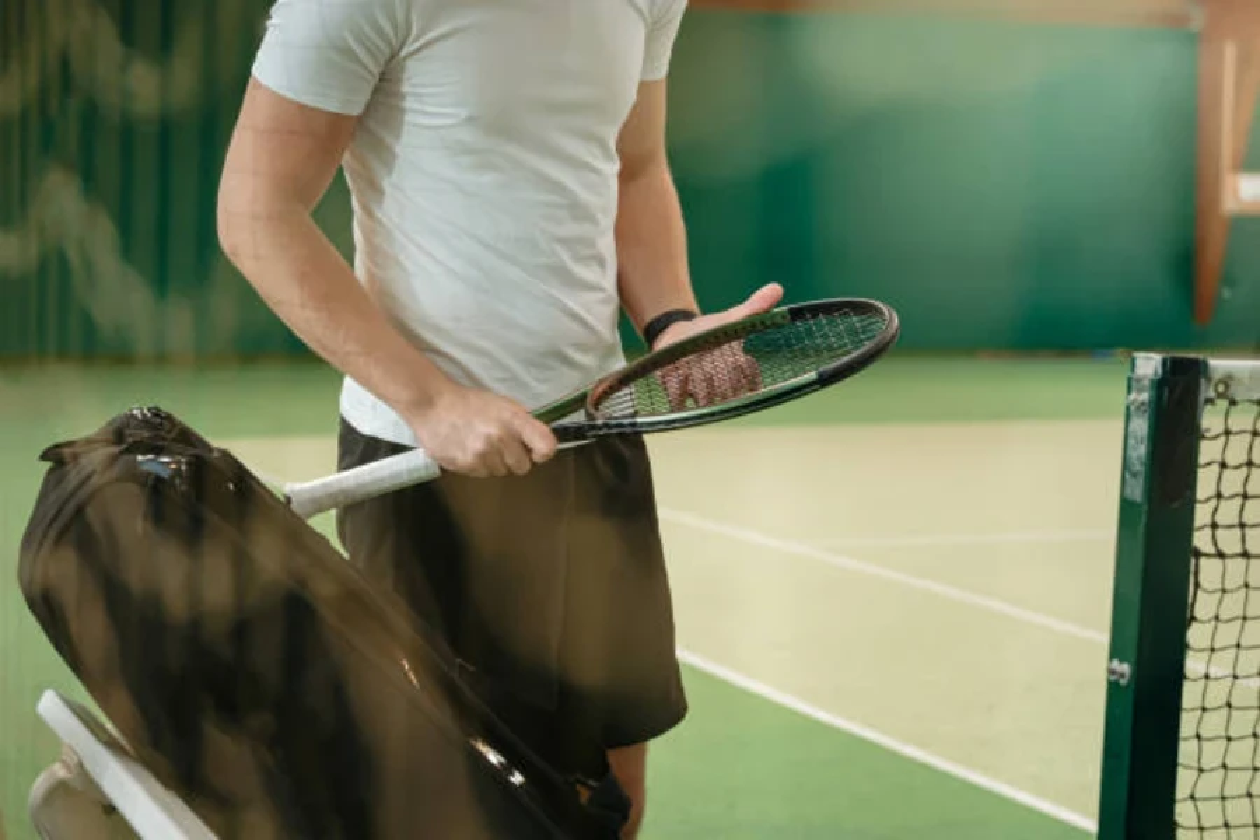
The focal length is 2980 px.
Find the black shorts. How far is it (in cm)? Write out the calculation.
Location: (536, 590)
Edges: (343, 419), (682, 716)
Apparent size = √((682 - 343)² + (716 - 419)²) = 451 px
Actual size ≈ 45.0 cm
Depth = focal length · actual size / apparent size = 2980 · 45.0 / 451 = 297.3 cm
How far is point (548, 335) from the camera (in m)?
2.868
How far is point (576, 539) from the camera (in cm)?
298.9
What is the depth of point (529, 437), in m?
2.626
